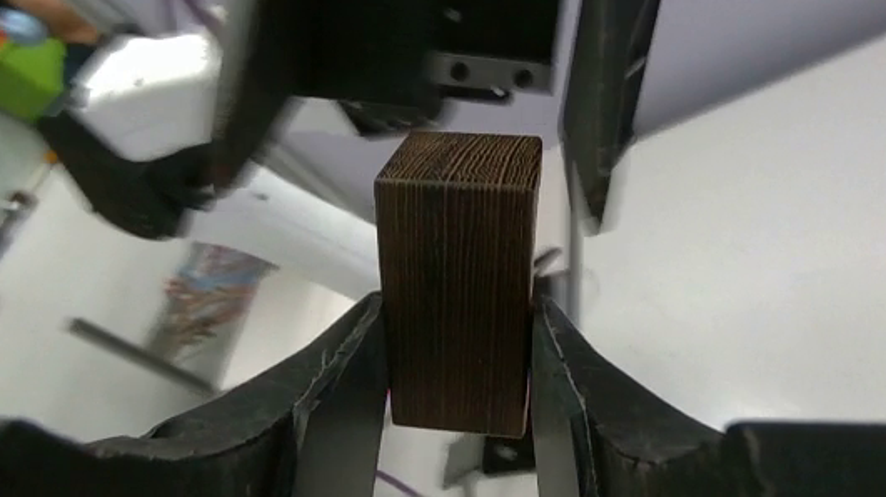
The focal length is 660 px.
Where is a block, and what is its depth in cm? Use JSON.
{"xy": [458, 267], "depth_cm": 12.3}
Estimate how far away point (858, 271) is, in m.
0.49
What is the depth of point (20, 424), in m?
0.04
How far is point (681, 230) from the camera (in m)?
0.62
